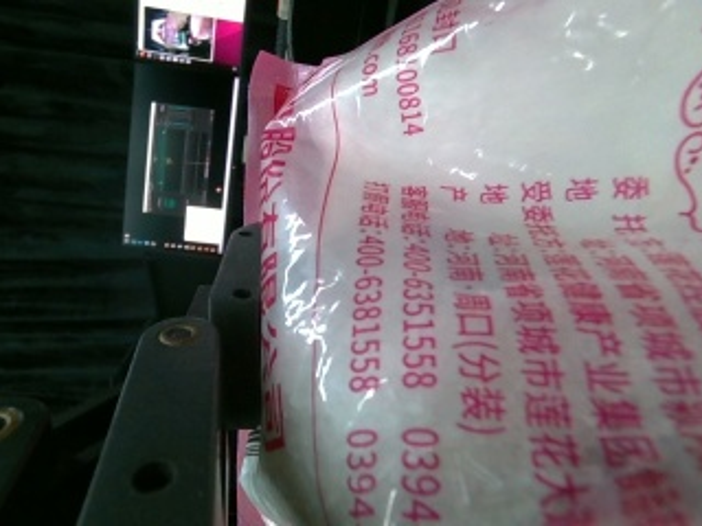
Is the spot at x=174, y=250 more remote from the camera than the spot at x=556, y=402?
yes
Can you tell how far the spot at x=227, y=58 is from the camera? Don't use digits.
one hundred fifty-nine centimetres
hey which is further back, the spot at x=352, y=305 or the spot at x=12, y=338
the spot at x=12, y=338
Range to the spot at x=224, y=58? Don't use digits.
one hundred fifty-nine centimetres
